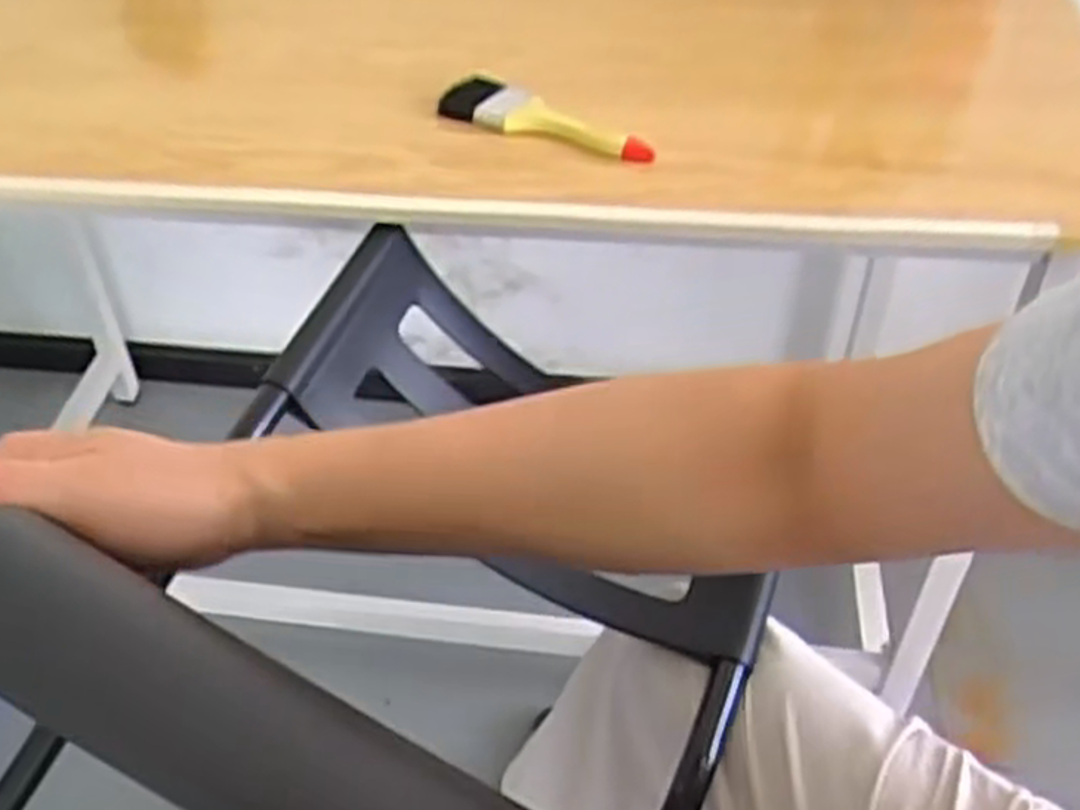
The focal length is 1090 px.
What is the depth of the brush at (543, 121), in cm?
82.2
